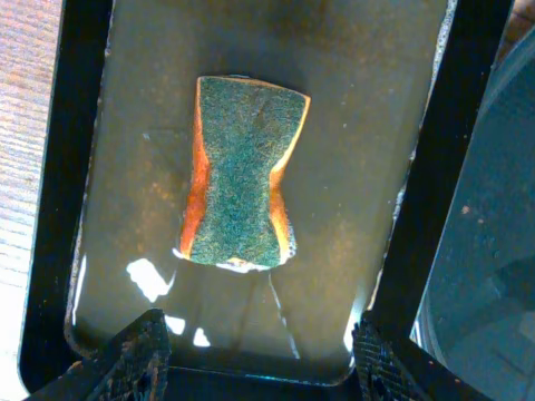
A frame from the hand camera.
How far off are the gripper fingertips from the yellow-green sponge seen at column 240, row 173 (millimeters)?
89 millimeters
Along the viewing direction, how far away is the small rectangular dark tray seen at column 125, row 133 (millimeters)?
187 millimeters
Is my end effector aligned on the small rectangular dark tray seen at column 125, row 133 inside 45 millimeters? Write 1 for yes and 0 for no.
0
